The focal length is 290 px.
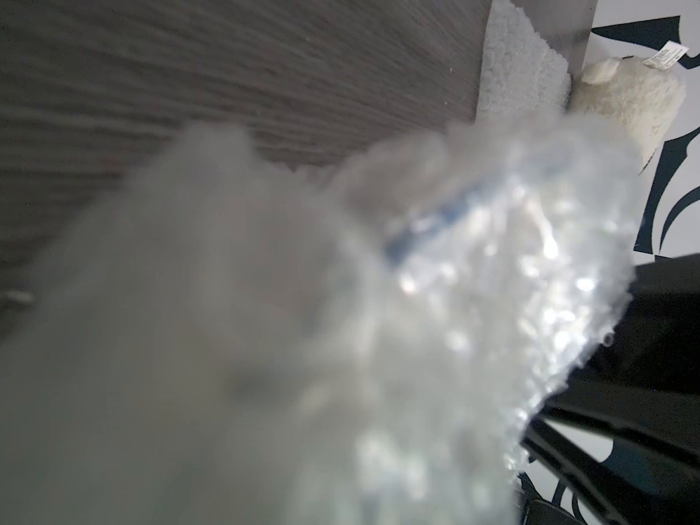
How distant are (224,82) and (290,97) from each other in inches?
0.69

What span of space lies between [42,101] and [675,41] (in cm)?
72.2

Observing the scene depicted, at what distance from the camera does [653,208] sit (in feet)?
1.490

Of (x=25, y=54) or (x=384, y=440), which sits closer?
(x=25, y=54)

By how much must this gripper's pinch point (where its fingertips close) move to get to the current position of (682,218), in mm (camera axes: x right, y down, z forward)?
(520, -112, 338)

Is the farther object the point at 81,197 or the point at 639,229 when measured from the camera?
the point at 639,229

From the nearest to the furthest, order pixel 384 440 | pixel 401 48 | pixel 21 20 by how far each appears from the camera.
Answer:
pixel 21 20, pixel 384 440, pixel 401 48

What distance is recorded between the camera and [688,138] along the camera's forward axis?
0.419 metres

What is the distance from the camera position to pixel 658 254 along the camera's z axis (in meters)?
0.457

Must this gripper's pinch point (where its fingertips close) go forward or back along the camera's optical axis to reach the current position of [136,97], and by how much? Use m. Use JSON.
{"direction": "back", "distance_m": 0.042}

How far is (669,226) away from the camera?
1.460 feet

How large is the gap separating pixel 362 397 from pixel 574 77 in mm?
536

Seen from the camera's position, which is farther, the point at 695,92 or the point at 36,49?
the point at 695,92

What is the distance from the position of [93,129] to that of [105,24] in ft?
0.052

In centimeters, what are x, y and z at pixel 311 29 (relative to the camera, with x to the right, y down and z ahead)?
(-1.0, -5.7, 7.6)

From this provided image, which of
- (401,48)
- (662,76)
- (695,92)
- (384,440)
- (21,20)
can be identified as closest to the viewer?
(21,20)

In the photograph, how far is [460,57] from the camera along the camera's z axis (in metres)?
0.139

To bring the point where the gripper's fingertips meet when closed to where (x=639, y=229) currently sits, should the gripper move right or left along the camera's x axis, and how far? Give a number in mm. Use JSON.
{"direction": "right", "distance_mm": 482}

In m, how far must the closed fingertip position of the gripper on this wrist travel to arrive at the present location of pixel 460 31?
0.162

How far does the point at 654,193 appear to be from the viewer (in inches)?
17.76

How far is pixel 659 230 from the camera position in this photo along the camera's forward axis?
453mm

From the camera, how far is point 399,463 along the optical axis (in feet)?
0.224

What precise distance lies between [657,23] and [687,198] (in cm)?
26.1

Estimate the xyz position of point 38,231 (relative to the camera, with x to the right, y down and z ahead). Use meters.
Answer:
(-0.051, -0.005, 0.050)

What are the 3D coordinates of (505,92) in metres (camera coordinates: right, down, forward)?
(0.106, -0.108, 0.192)

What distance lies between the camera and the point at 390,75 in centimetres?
10.3
